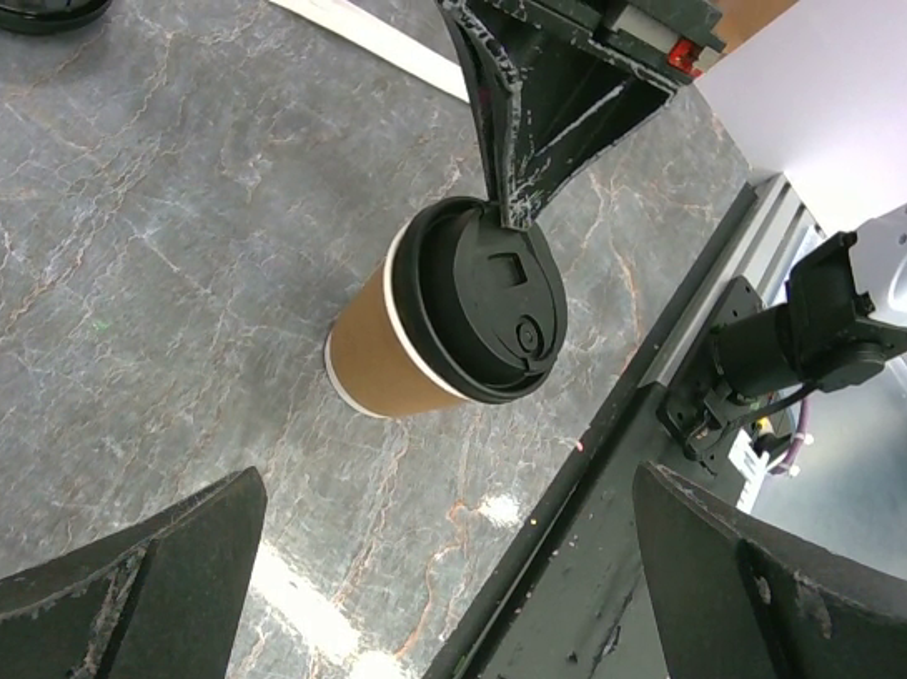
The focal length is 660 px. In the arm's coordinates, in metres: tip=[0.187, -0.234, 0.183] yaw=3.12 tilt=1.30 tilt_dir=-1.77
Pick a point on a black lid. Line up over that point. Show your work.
Black lid: pixel (475, 283)
Where the gripper would land: (243, 566)
Offset right in the image ≈ 0.049 m
Offset up in the image ≈ 0.099 m
Image right, in the arm's axes = (cos(yaw), sin(yaw)) = (cos(3.12), sin(3.12)) = (-1.000, 0.022)
Image up, in the arm's axes = (-sin(yaw), cos(yaw)) = (-0.022, -1.000)
Move = offset right × image right + offset up × image up = 0.049 × (-1.000, 0.022) + 0.099 × (-0.022, -1.000) = (-0.051, -0.098) m
Goal = tip + move = (0.187, -0.234) + (-0.051, -0.098) = (0.136, -0.332) m
Length of the move = √((-0.051)² + (-0.098)²) = 0.110 m
Lined up already (within 0.02 m)? 0.110 ≥ 0.02, so no
